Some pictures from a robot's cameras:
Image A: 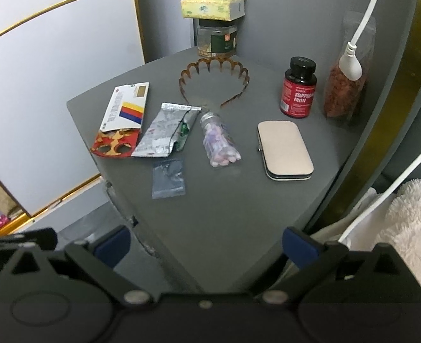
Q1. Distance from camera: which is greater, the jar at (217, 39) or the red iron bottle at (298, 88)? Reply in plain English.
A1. The jar lies farther out.

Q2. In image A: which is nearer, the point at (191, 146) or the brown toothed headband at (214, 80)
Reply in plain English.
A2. It looks like the point at (191, 146) is nearer.

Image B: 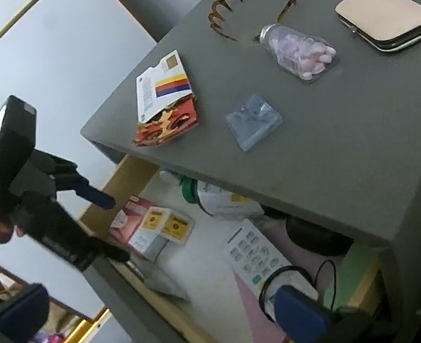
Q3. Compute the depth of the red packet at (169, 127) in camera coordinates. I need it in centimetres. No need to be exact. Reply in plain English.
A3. The camera is 34 centimetres from the red packet at (169, 127).

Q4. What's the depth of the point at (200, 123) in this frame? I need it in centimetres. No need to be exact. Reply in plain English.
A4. Maybe 33 centimetres.

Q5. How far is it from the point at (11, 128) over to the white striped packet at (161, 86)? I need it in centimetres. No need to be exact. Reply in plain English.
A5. Approximately 20 centimetres.

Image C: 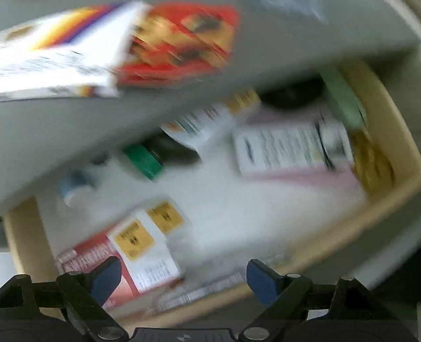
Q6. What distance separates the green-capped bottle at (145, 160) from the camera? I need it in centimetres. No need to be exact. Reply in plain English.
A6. The camera is 18 centimetres from the green-capped bottle at (145, 160).

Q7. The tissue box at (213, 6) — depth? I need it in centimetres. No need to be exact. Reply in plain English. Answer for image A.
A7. 41 centimetres or so.

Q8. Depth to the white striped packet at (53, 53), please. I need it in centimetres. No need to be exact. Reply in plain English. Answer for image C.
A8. Maybe 9 centimetres.

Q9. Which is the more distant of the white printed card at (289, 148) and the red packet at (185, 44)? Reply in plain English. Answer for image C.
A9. The white printed card sits farther back.

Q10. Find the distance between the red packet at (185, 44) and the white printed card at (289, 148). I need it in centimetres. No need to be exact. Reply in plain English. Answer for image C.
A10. They're about 15 centimetres apart.

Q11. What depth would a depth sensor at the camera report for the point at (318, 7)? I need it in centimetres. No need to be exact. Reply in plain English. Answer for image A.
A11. About 34 centimetres from the camera.

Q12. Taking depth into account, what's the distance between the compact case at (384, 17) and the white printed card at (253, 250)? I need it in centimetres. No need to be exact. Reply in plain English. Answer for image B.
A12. 26 centimetres

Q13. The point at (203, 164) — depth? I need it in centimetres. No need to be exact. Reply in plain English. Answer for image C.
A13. Estimated at 23 centimetres.

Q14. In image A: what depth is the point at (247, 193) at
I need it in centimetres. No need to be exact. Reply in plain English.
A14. 27 centimetres or so.

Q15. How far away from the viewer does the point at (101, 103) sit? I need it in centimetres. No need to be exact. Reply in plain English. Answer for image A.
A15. The camera is 41 centimetres from the point at (101, 103).

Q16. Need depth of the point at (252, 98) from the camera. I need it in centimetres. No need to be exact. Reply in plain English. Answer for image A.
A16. I'd estimate 40 centimetres.

